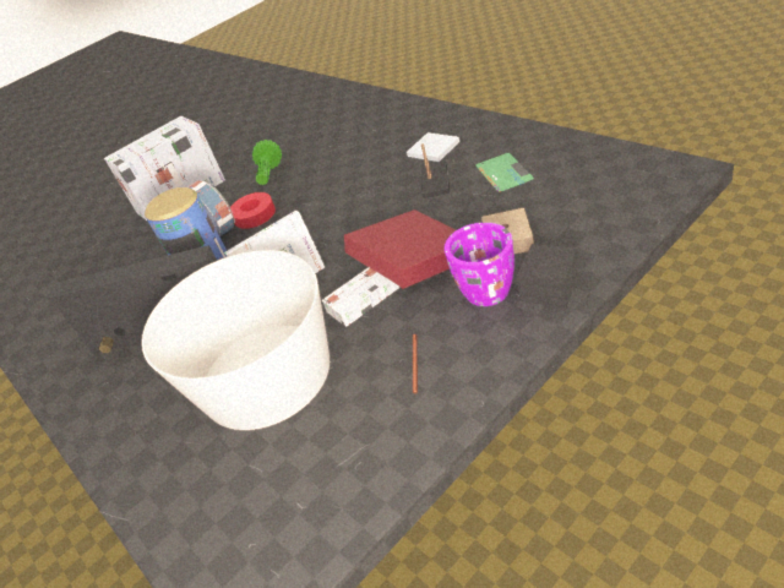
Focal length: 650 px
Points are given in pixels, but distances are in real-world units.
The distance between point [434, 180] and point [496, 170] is 9.1 cm.
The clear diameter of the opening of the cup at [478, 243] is 6.4 cm.
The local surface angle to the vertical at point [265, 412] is 11°.
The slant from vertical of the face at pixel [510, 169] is 90°.
